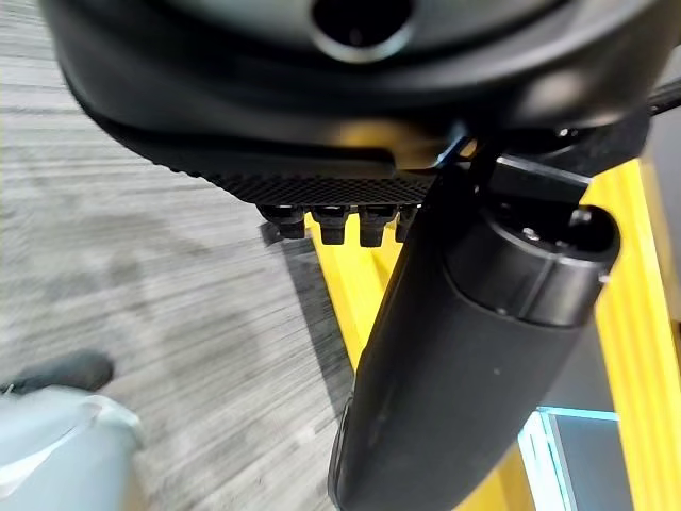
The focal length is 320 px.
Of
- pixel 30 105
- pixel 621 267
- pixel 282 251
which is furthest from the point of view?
pixel 282 251

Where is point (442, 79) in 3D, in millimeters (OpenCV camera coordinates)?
(12, -26, 44)

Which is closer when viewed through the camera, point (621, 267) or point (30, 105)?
point (621, 267)

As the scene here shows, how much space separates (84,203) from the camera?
0.51m

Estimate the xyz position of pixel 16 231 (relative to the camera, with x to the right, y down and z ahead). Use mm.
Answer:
(-487, -49, 452)

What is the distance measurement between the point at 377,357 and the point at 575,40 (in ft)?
0.22

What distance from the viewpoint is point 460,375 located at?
6.7 cm

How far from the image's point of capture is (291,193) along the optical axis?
0.09 m

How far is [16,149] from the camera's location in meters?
0.46

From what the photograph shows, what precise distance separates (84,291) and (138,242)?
10.7 centimetres

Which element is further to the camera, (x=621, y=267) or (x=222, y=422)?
(x=222, y=422)

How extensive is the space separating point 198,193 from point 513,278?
0.67m

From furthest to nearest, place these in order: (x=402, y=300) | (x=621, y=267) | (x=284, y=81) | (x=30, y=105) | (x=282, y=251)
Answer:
(x=282, y=251), (x=30, y=105), (x=621, y=267), (x=402, y=300), (x=284, y=81)

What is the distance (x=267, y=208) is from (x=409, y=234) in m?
0.08

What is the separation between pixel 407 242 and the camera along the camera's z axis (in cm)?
7.3

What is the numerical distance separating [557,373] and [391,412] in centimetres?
3.7

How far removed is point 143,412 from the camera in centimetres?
52.0

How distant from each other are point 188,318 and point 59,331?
0.17m

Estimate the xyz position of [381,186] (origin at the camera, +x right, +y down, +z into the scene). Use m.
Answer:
(0.006, -0.020, 0.081)

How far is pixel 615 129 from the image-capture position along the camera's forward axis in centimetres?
5.1

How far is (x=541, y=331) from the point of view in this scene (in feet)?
0.20

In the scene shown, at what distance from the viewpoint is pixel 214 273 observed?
2.036ft
